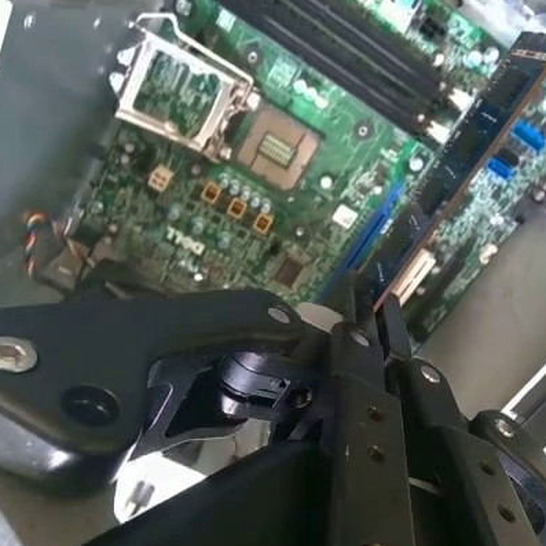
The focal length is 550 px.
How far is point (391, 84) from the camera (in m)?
0.310
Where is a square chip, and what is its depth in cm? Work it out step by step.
Location: (279, 147)
Edge pixels: (250, 131), (307, 166)
Apparent size = sqrt((307 - 250)**2 + (166 - 131)**2) = 67 px
Real size ~ 4.0 cm
Depth = focal length * real size / apparent size = 550 * 4.0 / 67 = 32.8 cm
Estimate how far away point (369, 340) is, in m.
0.127
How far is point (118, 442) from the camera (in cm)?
6.8
